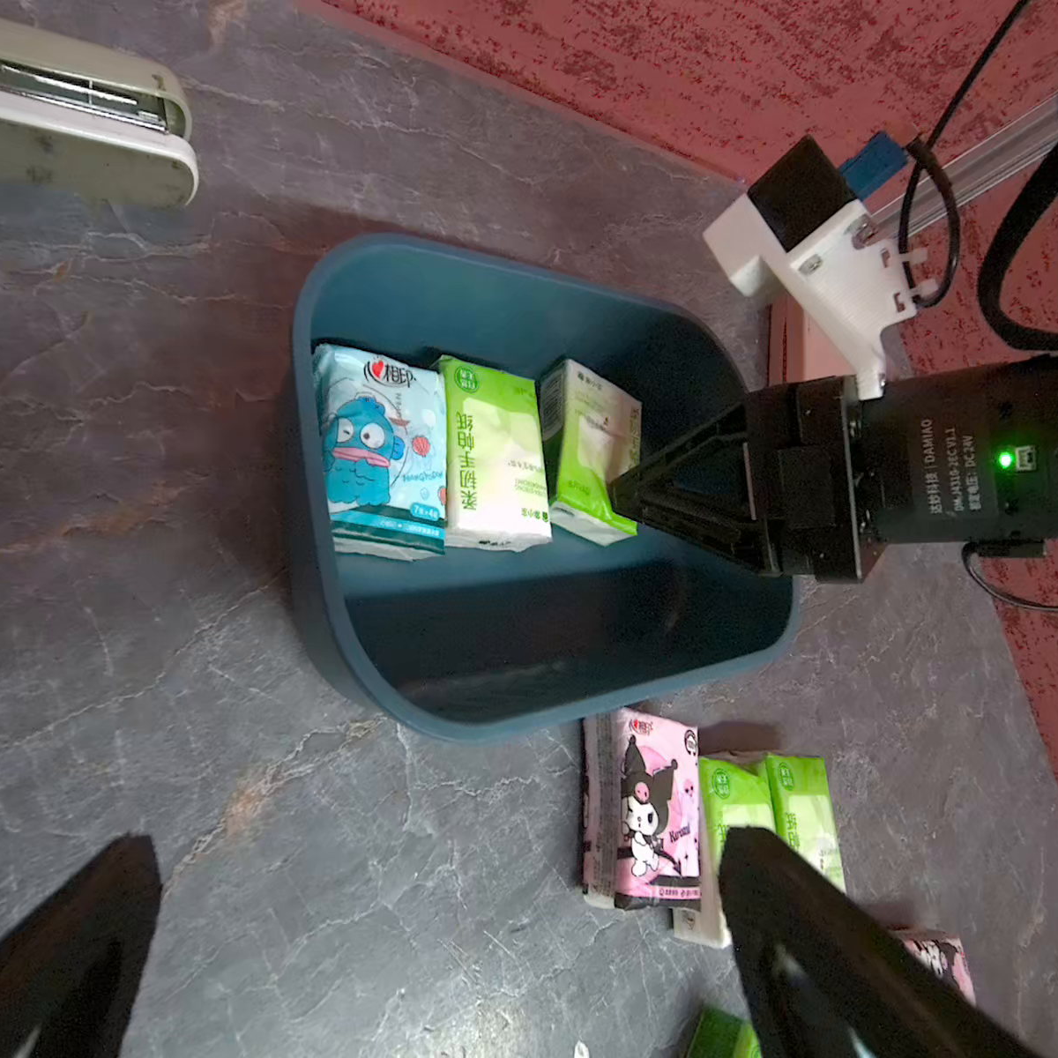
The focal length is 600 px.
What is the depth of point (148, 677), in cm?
19.4
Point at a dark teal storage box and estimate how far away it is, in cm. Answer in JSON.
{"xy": [486, 644], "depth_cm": 26.0}
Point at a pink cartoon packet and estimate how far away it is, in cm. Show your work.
Location: (638, 751)
Opposite edges: (584, 808), (698, 808)
Apparent size = 698 - 584 = 114 px
Physical size: about 5.1 cm
Depth = focal length * physical size / apparent size = 600 * 5.1 / 114 = 26.8 cm
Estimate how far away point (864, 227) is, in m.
0.214
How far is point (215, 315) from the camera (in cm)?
23.8
